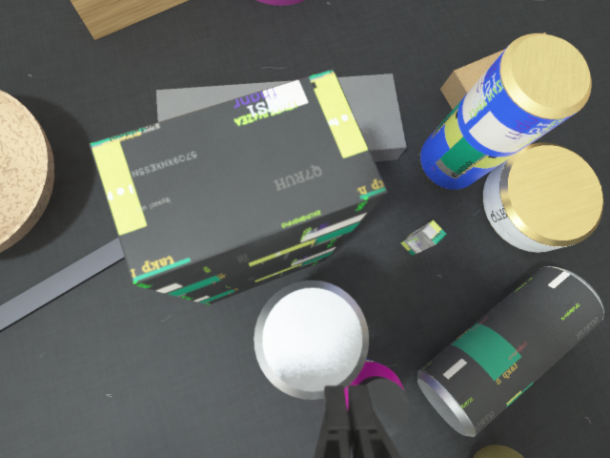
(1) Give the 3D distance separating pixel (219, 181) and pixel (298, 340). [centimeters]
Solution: 8.1cm.
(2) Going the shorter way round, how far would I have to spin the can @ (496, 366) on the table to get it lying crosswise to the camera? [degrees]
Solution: 36°.
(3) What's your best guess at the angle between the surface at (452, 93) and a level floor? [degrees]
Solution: 90°.
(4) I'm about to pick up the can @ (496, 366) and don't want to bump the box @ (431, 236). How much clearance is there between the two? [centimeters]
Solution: 6.5cm.
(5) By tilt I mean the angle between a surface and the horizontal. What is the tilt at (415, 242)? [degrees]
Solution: 90°.
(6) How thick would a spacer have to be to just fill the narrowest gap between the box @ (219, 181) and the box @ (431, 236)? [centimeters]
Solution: 6.4cm.
